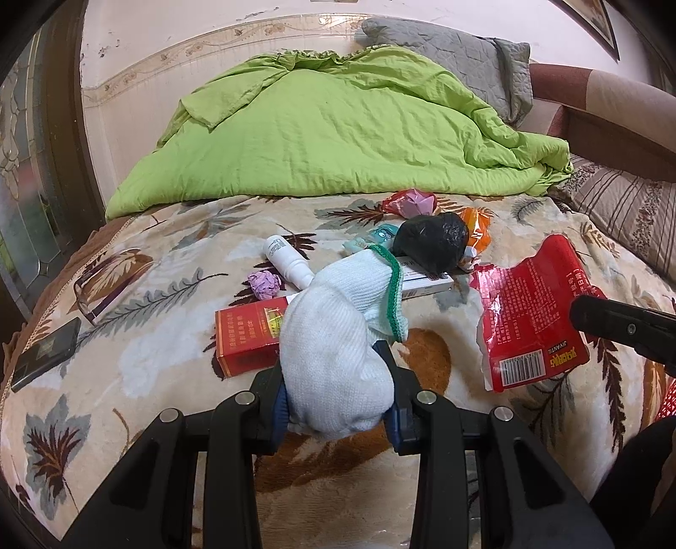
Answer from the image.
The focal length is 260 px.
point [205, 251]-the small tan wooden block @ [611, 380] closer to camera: not in frame
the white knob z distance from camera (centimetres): no white knob in this image
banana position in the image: not found
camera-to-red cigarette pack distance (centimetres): 18
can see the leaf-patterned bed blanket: yes
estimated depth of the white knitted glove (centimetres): 9
